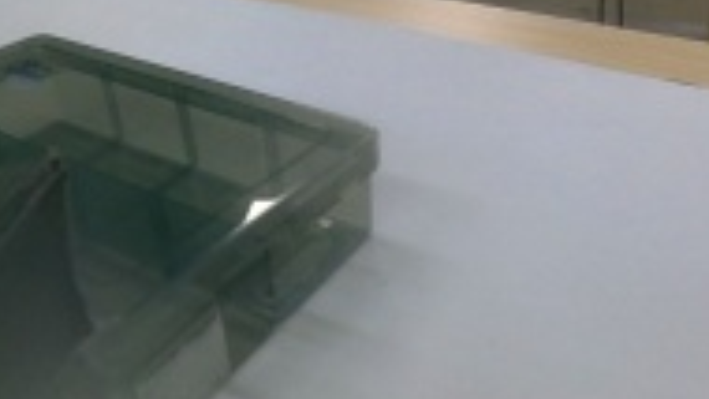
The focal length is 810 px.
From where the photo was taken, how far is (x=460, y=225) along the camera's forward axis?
0.32 meters

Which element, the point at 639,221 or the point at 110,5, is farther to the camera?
the point at 110,5

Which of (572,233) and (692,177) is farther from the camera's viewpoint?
(692,177)

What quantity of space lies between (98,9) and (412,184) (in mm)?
303

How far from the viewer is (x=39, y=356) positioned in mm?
87

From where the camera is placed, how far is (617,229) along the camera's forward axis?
0.32 m

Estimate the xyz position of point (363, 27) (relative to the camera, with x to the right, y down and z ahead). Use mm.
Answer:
(6, -104, 486)

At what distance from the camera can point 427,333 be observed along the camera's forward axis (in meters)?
0.28

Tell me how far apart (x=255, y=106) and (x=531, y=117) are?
14.2 cm

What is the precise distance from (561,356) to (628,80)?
0.20 metres

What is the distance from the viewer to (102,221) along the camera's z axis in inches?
12.18

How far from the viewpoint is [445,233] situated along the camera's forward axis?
32.0cm

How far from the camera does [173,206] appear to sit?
279 millimetres

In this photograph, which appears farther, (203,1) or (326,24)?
(203,1)

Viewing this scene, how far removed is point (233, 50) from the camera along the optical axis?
471 millimetres

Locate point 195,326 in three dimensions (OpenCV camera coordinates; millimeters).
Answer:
(-46, 36, 236)

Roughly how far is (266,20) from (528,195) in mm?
239

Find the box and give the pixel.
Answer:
(95, 143)
